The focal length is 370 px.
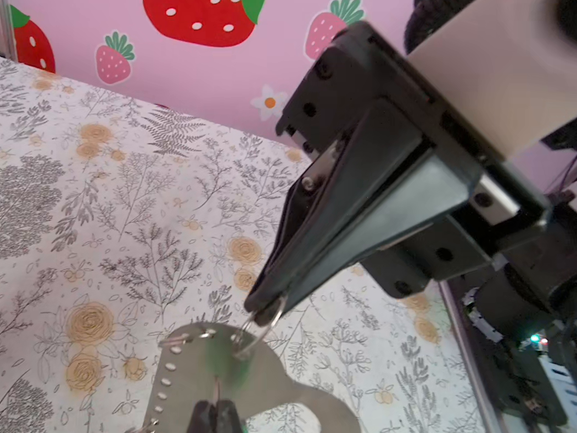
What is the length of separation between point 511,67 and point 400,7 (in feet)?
1.634

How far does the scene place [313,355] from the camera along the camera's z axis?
364 millimetres

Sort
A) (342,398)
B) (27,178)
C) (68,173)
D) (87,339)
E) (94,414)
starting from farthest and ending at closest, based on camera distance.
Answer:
1. (68,173)
2. (27,178)
3. (342,398)
4. (87,339)
5. (94,414)

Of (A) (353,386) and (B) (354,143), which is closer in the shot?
(B) (354,143)

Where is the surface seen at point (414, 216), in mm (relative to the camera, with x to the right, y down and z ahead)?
(40, 0, 134)

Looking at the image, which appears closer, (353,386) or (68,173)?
(353,386)

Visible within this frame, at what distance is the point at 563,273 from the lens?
1.260 feet

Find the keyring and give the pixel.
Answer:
(332, 427)

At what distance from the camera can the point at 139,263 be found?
0.359 metres

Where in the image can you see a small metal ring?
[266,316]

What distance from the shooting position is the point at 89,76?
614 millimetres

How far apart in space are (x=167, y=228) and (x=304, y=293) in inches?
12.51

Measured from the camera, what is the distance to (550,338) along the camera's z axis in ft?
1.625

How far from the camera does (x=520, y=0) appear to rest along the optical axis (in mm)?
103

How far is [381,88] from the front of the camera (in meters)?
0.143

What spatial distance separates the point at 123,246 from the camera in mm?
365

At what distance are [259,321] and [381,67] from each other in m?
0.098

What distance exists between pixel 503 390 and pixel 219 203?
0.345 metres

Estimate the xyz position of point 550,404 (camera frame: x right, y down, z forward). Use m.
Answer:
(0.246, 0.169, 0.418)
